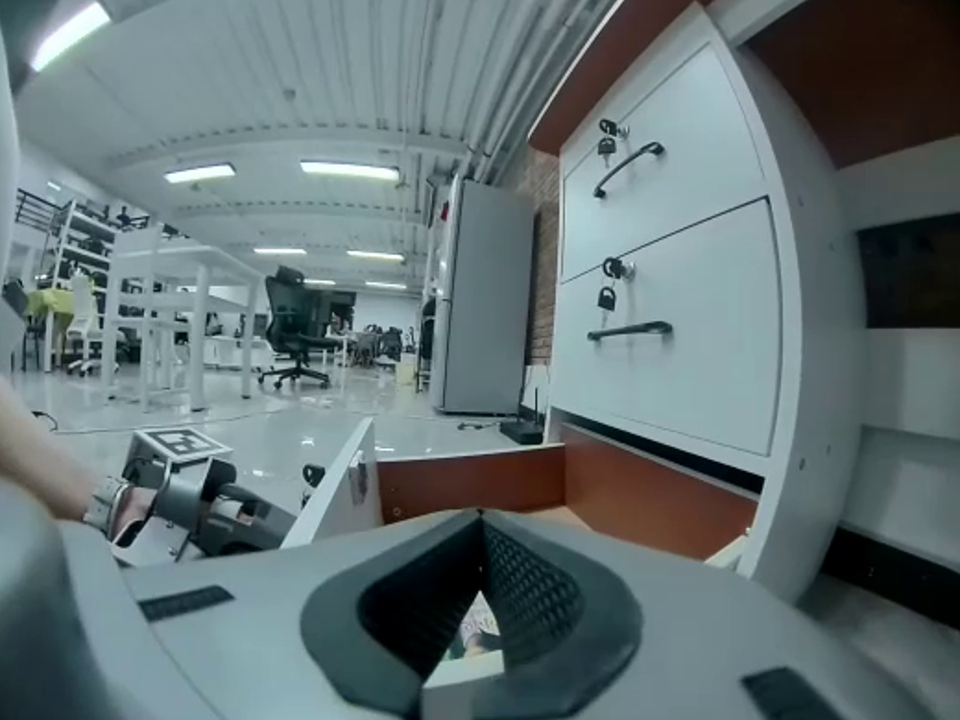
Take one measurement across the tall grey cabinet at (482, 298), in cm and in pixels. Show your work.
Actual size ≈ 58.3 cm
Edges: (437, 295), (529, 302)
Apparent size = √((529 - 437)² + (302 - 295)²) = 92 px
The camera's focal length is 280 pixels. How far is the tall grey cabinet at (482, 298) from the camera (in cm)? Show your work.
Distance = focal length × actual size / apparent size = 280 × 58.3 / 92 = 177.4 cm
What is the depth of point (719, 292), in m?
0.169
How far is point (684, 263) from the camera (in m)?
0.199
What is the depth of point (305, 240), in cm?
428.3
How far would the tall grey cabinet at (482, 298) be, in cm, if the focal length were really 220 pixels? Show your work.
Distance = focal length × actual size / apparent size = 220 × 58.3 / 92 = 139.4 cm
